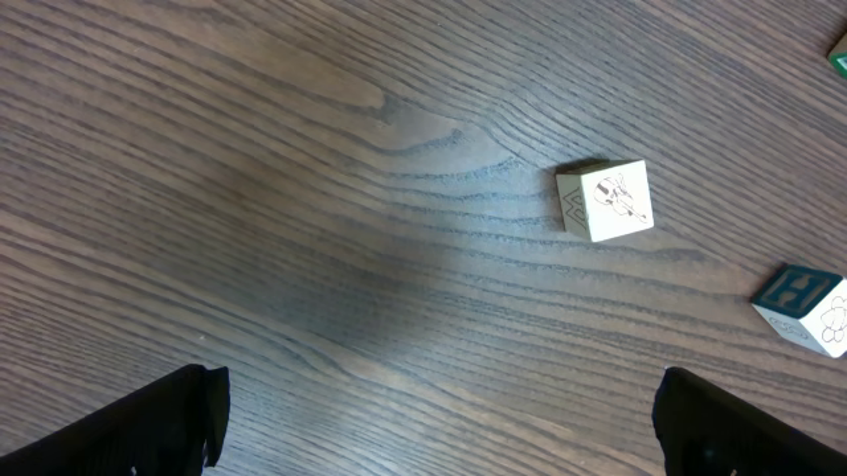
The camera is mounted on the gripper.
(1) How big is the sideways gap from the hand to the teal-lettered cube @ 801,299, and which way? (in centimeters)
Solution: Right by 19 centimeters.
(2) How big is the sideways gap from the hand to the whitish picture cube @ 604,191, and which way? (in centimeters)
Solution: Right by 8 centimeters.
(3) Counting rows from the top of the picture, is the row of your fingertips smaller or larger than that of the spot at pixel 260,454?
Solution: Smaller.
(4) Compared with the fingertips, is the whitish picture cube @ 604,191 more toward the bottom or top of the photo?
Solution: Top.
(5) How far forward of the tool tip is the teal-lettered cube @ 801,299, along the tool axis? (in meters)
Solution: 0.11 meters.
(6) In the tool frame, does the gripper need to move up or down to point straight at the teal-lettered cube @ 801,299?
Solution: Down.
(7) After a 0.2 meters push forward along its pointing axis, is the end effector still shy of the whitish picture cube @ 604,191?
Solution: No.
